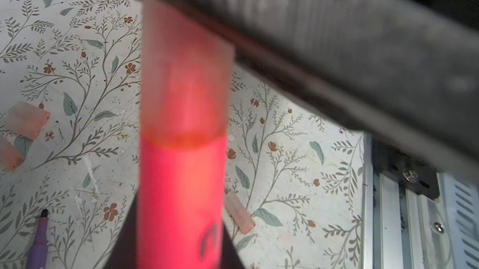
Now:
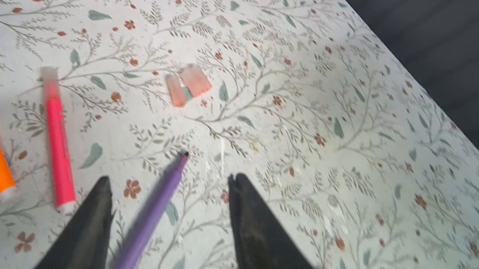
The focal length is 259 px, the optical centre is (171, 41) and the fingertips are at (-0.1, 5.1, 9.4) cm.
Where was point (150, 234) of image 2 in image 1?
out of view
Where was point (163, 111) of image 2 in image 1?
[0, 186]
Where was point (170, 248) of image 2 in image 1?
out of view
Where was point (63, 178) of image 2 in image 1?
out of view
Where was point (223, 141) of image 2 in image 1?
[87, 157]
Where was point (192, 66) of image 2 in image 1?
[15, 108]
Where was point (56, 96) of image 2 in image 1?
out of view
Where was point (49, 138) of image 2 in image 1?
out of view
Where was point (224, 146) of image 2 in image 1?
[90, 162]
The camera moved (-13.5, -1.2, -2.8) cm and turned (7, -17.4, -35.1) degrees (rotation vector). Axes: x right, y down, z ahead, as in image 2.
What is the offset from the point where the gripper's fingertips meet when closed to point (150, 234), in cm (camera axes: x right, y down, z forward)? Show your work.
Match in image 1: out of view, so can't triangulate
Depth by eye ≈ 23.3 cm
Right of the camera ≈ -1.8 cm
Down from the camera ≈ 16.3 cm
From the fingertips = (right, down, depth) − fingertips = (-1.8, 16.3, 23.3) − (-0.1, 5.1, 9.4) = (-1.7, 11.2, 13.9) cm
Would the fingertips close on that exact spot? no
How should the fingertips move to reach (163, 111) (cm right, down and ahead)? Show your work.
Match in image 1: (0, 186)
Lens distortion: small
With the camera's turn undone = (0, 186) rotated by (-7, 17.4, 35.1) degrees = (36, 108)
Disparity in x = 36 − 163 = -127 px
Pixels from centre = 36 − 171 = -135 px
Depth = (focal length × move right − pixels from centre × move ahead) / disparity = (259 × (-13.5) − (-135) × (-2.8)) / (-127) = (-3496.5 − 378) / (-127) = -3874.5 / (-127) = 30.5 cm
Right of the camera ≈ -0.9 cm
Down from the camera ≈ 7.7 cm
From the fingertips = (right, down, depth) − fingertips = (-0.9, 7.7, 30.5) − (-0.1, 5.1, 9.4) = (-0.8, 2.6, 21.1) cm
Would the fingertips close on that exact spot? no
